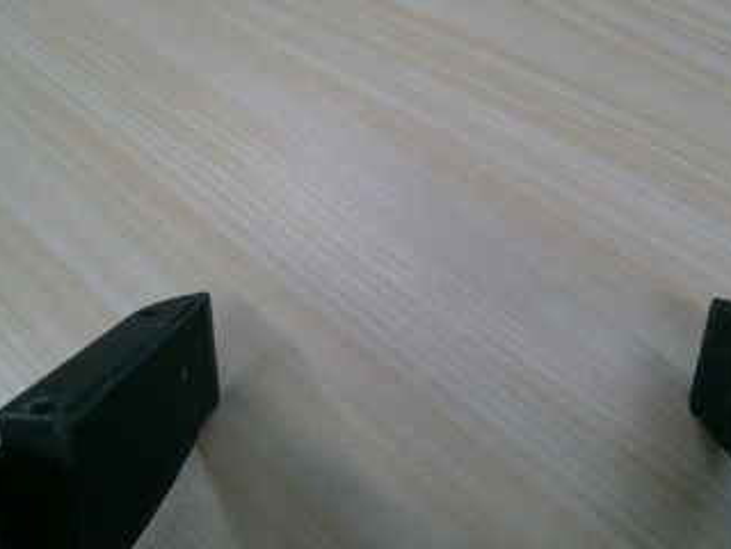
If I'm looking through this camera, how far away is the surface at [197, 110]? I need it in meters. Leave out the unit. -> 0.135
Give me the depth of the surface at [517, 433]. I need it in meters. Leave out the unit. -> 0.093
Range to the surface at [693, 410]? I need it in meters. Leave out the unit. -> 0.091
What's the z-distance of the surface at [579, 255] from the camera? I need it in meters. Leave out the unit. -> 0.108
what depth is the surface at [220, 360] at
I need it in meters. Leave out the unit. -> 0.104
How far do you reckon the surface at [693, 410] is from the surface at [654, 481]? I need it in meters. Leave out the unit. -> 0.016
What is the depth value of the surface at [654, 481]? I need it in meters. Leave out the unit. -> 0.087
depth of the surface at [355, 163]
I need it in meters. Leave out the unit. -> 0.124
